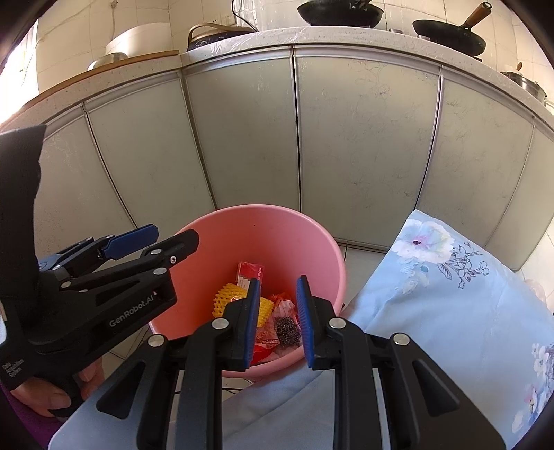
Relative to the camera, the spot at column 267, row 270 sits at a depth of fourteen inches.
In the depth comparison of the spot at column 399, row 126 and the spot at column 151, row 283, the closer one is the spot at column 151, row 283.
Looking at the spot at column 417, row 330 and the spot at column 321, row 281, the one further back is the spot at column 321, row 281.
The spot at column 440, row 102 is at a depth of fourteen inches.
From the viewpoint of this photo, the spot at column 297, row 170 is twenty-six inches away.
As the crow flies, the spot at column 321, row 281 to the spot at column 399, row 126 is nineteen inches.
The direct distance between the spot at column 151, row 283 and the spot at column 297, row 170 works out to twenty-five inches.
